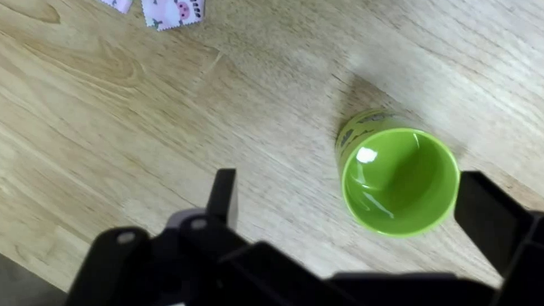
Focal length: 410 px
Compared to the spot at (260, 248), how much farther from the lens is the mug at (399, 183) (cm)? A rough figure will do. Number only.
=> 29
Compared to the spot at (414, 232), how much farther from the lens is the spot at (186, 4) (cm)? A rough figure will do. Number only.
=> 5
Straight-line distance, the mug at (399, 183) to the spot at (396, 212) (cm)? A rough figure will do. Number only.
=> 5
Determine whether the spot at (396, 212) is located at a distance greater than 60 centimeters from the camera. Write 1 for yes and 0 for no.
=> 0
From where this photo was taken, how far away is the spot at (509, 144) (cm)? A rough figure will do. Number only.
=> 38
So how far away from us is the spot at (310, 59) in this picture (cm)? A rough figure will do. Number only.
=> 38
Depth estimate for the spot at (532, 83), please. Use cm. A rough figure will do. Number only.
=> 36
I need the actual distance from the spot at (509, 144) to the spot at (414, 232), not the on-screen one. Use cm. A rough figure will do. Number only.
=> 15
